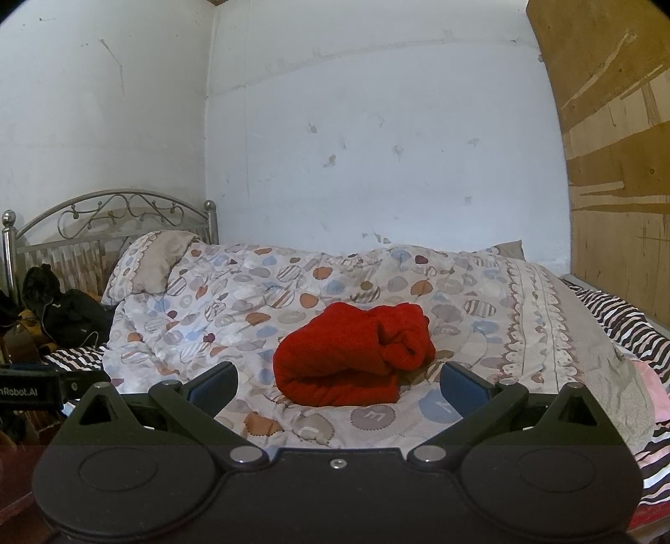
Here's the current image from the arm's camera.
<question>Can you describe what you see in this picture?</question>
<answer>Your black gripper is open in front of a bed with a patterned cover and a red bundle of cloth on it, against scuffed white walls.</answer>
<question>Give me the range from the camera to the spot at 522,276. Use cm. Return JSON.</question>
<answer>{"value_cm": 79.0}</answer>
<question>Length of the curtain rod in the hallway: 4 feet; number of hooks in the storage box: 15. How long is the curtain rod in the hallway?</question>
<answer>4 feet</answer>
<question>I need to know which of the spot seen at 352,356 and the pillow seen at 155,264 is farther from the camera. Return JSON.</question>
<answer>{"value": "pillow"}</answer>
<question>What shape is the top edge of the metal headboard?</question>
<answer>Curved, like an arch</answer>
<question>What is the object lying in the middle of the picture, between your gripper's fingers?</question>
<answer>It is a bundled piece of thick red fabric.</answer>
